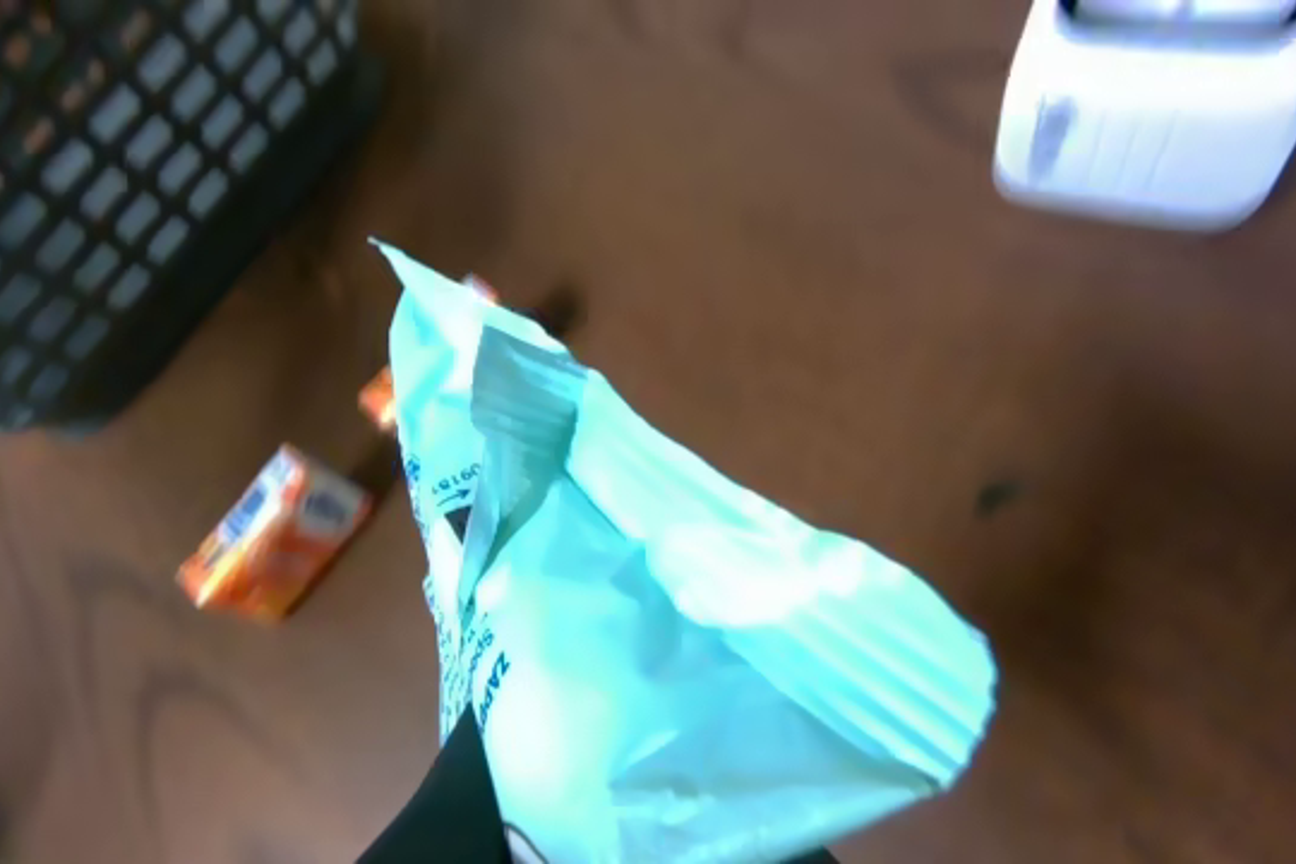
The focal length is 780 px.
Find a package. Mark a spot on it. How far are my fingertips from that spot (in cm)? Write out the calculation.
Where the fingertips would meet: at (579, 714), depth ≈ 9.5 cm
Package: at (718, 675), depth ≈ 6.8 cm
Ahead = object depth - fingertip depth = 6.8 - 9.5 = -2.7 cm
Right of the fingertips ≈ 1.2 cm
Down from the fingertips ≈ -1.3 cm
Straight-line distance = sqrt(ahead^2 + right^2 + down^2) = sqrt((-2.7)^2 + 1.2^2 + (-1.3)^2) = 3.2 cm
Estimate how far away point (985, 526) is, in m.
0.28
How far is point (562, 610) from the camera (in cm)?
7.4
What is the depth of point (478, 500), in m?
0.09
